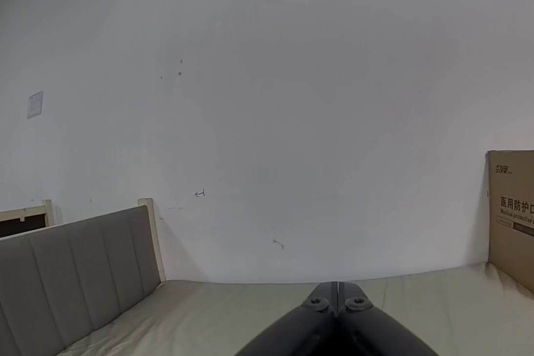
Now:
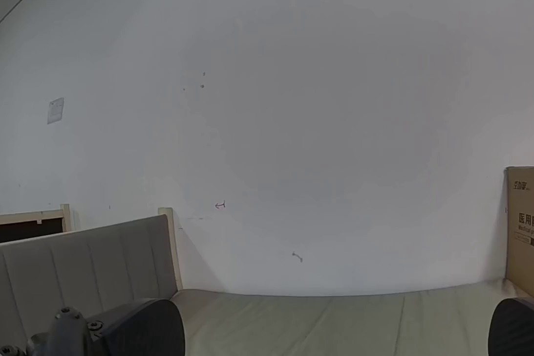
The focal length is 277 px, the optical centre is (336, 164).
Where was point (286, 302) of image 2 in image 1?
[268, 290]
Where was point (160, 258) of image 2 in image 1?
[142, 250]
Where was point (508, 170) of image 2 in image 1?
[489, 154]
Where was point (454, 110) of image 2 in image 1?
[434, 93]
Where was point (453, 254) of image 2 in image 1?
[435, 238]
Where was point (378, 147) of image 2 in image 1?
[358, 131]
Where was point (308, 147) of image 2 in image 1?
[286, 132]
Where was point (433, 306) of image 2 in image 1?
[416, 291]
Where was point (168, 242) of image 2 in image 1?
[149, 233]
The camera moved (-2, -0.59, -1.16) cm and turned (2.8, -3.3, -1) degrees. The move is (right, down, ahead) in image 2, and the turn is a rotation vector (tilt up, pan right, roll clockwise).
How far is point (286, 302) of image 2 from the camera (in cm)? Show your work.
Match in image 1: (268, 290)
Lens distortion: too large to triangulate
Estimated depth ≈ 102.0 cm
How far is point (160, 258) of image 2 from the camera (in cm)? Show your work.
Match in image 1: (142, 250)
Lens distortion: too large to triangulate
Estimated depth ≈ 99.7 cm
